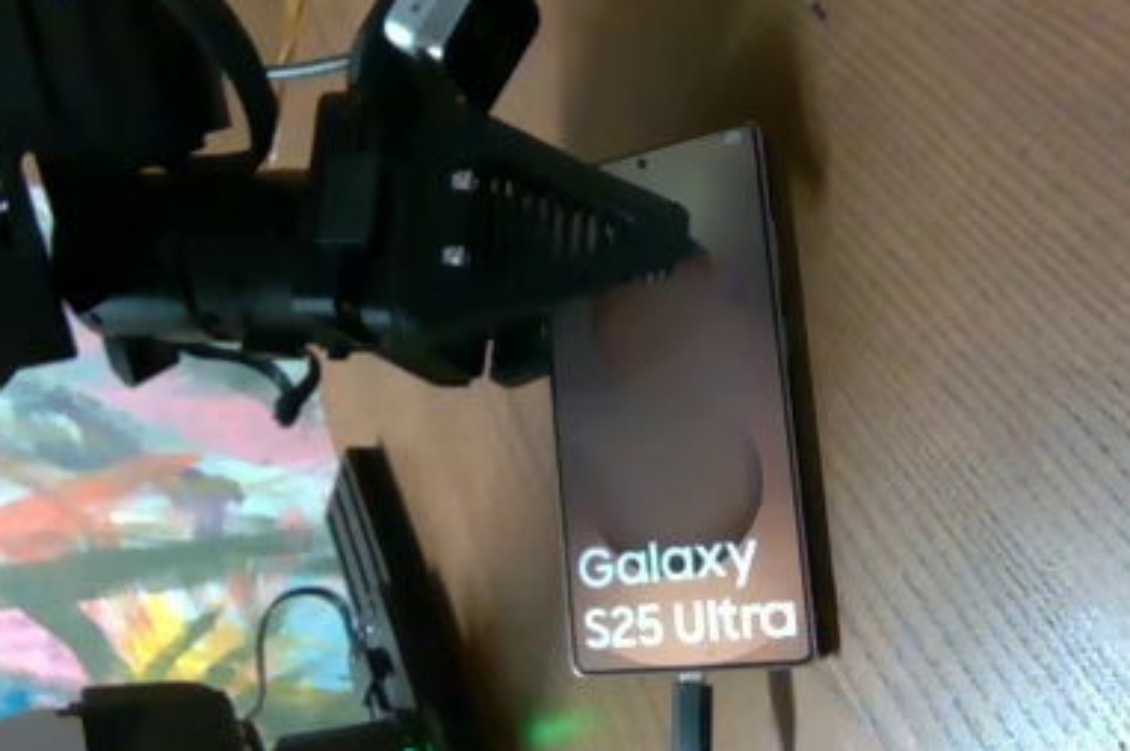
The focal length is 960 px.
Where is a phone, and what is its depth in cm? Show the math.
Position in the image: (675, 421)
Endpoints: (660, 151), (694, 670)
Size in pixels = √((694 - 660)² + (670 - 151)²) = 520 px
Real size ≈ 16.2 cm
Distance = focal length × real size / size in pixels = 960 × 16.2 / 520 = 29.9 cm
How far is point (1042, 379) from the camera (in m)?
0.218
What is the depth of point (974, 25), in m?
0.233
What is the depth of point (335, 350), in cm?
27.8
